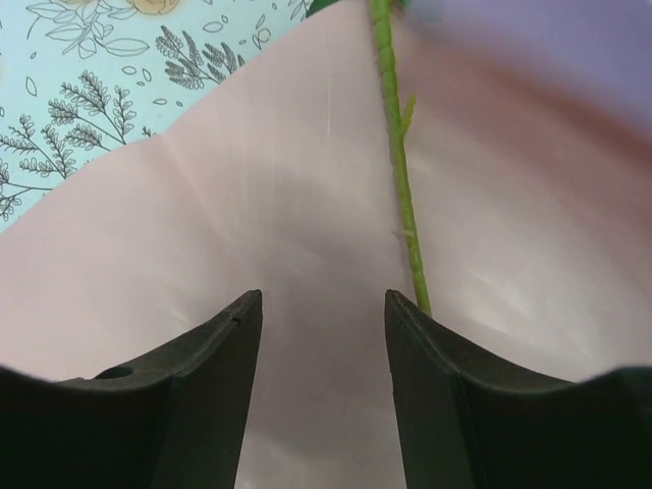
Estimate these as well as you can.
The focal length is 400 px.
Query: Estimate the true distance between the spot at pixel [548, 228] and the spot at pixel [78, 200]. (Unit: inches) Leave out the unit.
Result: 7.3
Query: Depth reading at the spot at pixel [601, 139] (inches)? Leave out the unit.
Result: 6.0
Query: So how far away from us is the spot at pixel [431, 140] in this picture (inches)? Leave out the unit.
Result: 6.2
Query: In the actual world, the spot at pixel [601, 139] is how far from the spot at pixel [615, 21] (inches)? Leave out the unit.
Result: 1.9
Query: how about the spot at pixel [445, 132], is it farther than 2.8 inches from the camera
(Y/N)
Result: Y.
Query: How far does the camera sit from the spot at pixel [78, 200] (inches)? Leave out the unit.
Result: 6.3
